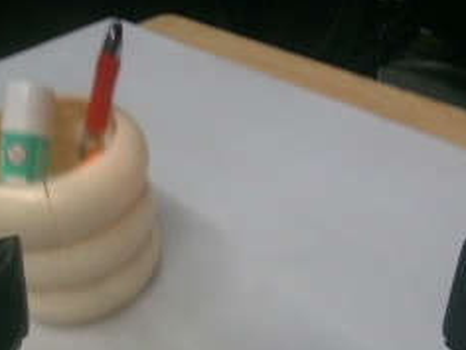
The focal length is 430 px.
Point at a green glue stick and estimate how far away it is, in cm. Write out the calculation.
Position in the image: (26, 117)
Opposite edges: (0, 132), (49, 135)
Apparent size = sqrt((49 - 0)^2 + (135 - 132)^2) = 49 px
Real size: about 2.4 cm
Distance = focal length * real size / apparent size = 430 * 2.4 / 49 = 21.1 cm
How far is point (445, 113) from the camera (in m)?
0.42
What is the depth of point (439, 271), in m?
0.26
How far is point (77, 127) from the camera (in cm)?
25.2
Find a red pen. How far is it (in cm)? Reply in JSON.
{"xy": [109, 66], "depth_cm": 20.3}
